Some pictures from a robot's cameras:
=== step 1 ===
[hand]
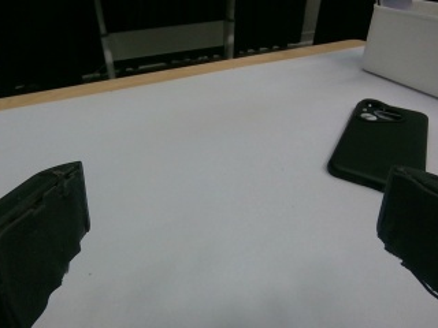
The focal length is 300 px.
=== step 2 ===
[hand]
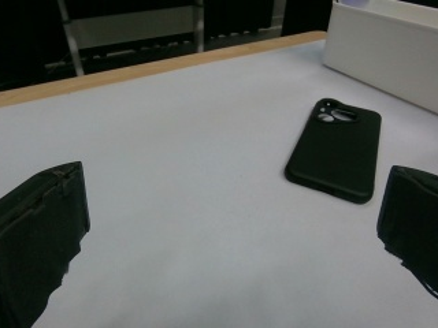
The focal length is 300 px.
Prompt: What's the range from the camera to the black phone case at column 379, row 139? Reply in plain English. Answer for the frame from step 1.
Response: It's about 12in away.

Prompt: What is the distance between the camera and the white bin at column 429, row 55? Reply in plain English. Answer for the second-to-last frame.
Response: Somewhere near 16in.

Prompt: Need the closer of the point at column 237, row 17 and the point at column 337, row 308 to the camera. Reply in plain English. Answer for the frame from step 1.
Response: Closer: the point at column 337, row 308

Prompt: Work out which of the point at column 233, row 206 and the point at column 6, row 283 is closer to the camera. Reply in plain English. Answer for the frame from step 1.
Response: It's the point at column 6, row 283.

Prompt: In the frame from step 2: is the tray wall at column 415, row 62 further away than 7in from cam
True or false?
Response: true

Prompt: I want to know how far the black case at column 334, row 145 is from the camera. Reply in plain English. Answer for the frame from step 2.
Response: That's 12in.

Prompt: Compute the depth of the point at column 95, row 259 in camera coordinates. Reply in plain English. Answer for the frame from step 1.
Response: Close to 8in.

